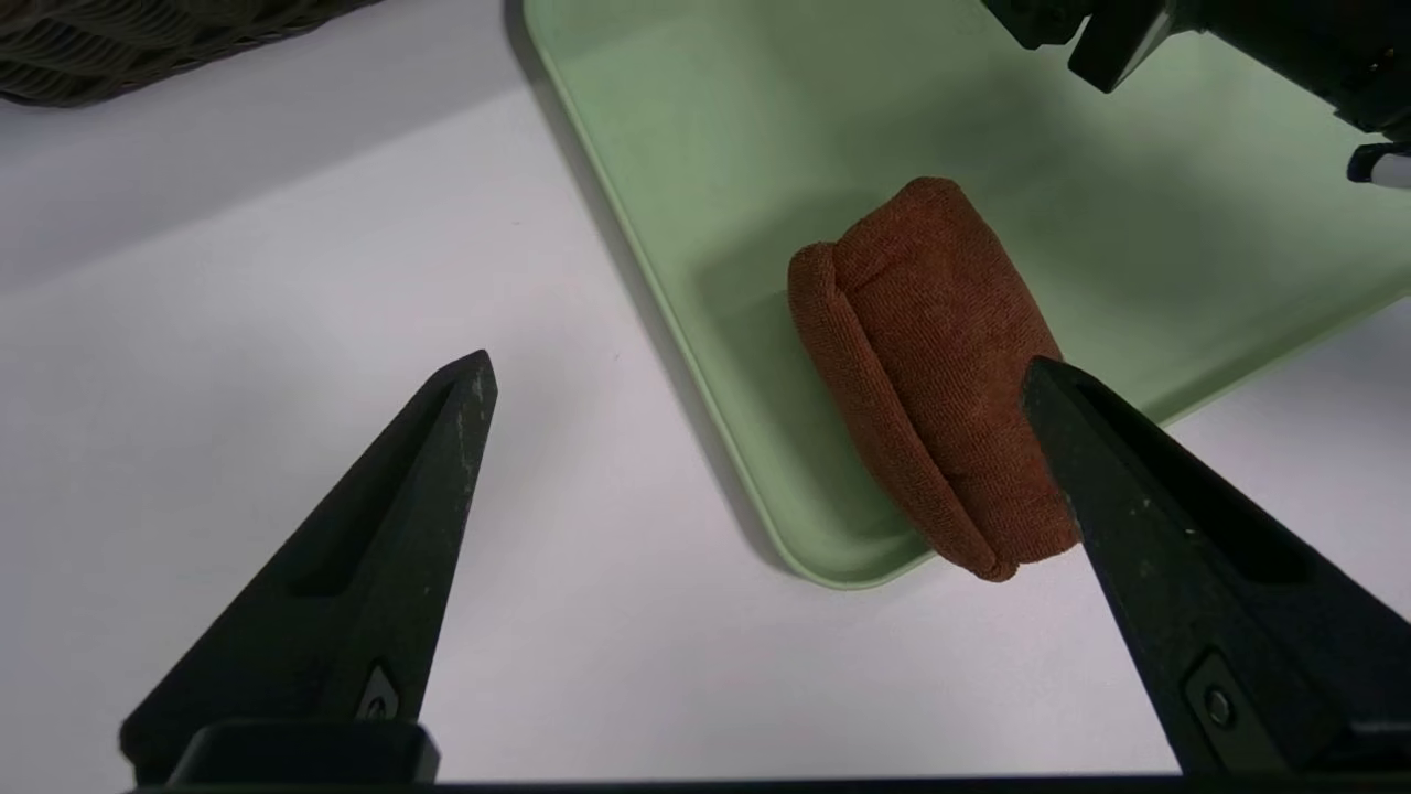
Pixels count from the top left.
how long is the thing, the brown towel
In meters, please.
0.120 meters
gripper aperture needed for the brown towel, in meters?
0.073 meters
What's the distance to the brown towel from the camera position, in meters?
0.217 meters
